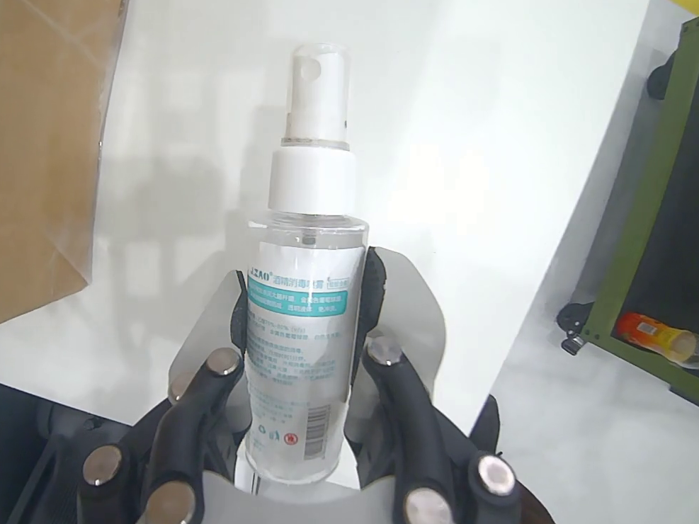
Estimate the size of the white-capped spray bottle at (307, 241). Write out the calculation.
Physical size ≈ 15.0 cm
Edges: (298, 483), (316, 44)
Size in the image = √((316 - 298)² + (483 - 44)²) = 439 px
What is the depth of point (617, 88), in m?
0.146
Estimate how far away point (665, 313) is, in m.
0.625
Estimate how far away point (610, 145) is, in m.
0.685
